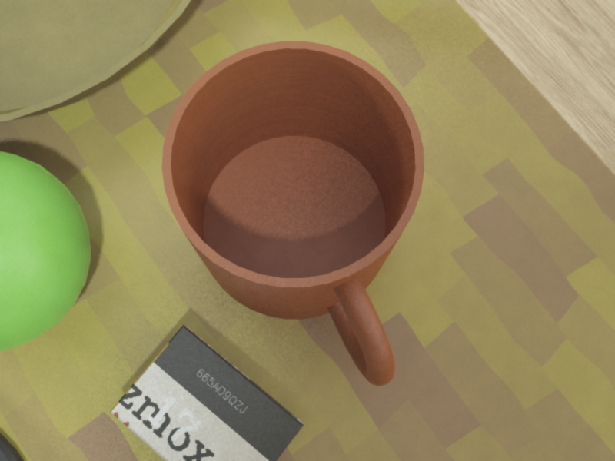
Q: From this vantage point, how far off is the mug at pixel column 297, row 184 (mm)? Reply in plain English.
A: Looks like 304 millimetres.
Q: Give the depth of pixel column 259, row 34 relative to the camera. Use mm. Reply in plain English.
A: It's about 328 millimetres away.
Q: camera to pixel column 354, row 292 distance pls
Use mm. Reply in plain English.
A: About 222 millimetres from the camera.
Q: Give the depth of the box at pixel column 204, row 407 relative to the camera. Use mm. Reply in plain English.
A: I'd say 254 millimetres.
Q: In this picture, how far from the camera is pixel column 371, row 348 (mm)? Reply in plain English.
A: Somewhere near 221 millimetres.
